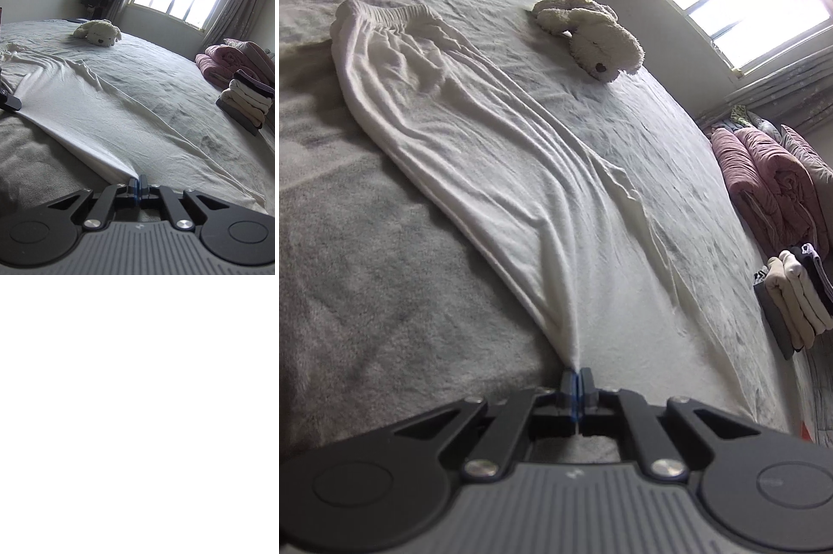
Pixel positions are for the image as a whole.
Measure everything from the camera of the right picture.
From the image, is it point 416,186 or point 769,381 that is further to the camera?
point 769,381

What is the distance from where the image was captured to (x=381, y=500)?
42 millimetres

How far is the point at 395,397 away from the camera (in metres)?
0.096

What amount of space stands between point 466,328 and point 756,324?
51.7 centimetres

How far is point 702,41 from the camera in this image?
1.735 metres

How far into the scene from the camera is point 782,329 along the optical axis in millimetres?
547

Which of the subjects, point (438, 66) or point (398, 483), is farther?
point (438, 66)

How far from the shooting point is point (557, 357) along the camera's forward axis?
6.08 inches

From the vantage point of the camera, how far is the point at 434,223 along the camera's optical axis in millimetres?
140

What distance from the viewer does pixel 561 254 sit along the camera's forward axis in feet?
0.592

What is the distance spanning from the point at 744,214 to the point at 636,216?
0.877 m

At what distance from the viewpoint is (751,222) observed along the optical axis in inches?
36.84

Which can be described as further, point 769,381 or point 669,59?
point 669,59

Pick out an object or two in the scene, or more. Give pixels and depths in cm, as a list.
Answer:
- white garment (502, 179): 18.3 cm

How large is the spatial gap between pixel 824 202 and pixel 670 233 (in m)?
0.966

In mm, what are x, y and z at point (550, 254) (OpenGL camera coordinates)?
(-3, 12, -176)

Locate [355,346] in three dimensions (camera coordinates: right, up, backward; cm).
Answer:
(-7.0, -2.2, -9.3)

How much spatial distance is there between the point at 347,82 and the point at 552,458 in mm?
224
